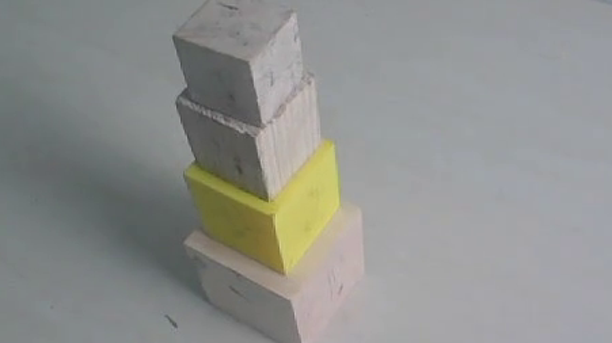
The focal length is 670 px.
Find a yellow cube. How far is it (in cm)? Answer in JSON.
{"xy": [273, 231], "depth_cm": 35.9}
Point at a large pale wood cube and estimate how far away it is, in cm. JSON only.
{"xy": [258, 159], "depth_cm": 32.3}
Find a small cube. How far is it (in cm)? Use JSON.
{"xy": [238, 46], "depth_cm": 28.8}
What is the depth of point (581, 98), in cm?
58.9
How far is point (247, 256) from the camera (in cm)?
40.2
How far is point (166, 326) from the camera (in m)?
0.47
